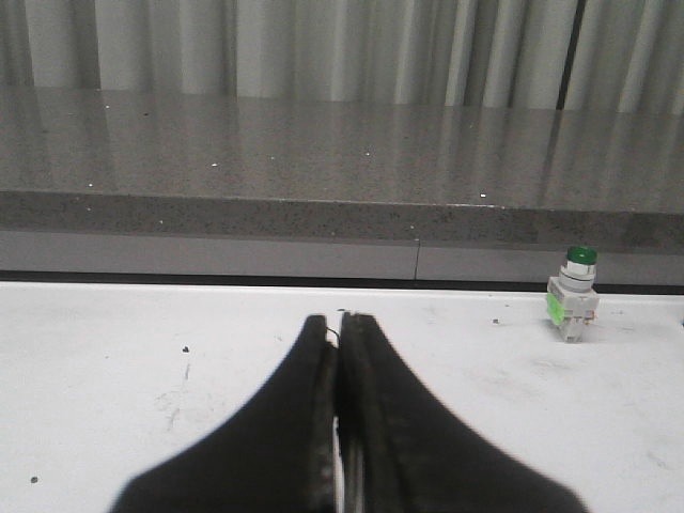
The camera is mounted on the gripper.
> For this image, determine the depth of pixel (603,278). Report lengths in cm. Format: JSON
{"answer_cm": 55.8}
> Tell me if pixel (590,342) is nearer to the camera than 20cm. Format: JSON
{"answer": false}
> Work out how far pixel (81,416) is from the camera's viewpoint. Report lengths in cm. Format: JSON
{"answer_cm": 35.9}
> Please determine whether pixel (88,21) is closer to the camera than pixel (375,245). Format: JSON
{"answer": false}
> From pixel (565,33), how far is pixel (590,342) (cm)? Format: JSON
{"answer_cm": 79.6}
